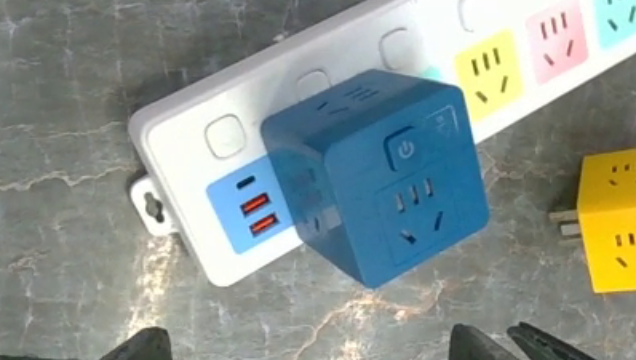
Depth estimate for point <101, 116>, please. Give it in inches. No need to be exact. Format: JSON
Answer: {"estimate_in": 11}
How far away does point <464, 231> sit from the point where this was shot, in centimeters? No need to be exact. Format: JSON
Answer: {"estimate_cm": 26}
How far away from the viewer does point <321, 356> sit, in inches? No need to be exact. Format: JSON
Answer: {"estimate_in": 14}
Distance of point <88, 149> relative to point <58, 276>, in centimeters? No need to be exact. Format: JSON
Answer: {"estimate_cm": 6}
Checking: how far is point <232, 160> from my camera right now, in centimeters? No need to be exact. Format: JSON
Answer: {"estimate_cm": 28}
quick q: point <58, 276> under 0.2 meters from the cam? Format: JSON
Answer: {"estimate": false}
